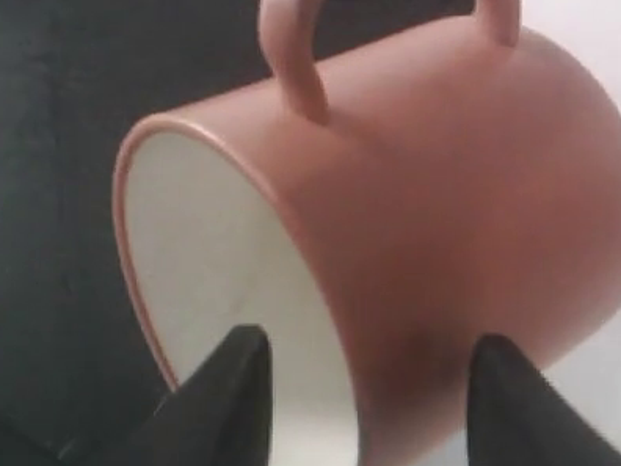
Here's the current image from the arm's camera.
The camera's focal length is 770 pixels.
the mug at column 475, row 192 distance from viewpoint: 0.13 meters
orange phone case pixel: can't see any orange phone case
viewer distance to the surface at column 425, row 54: 0.15 meters
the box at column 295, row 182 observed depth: no box visible
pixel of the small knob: can't see any small knob
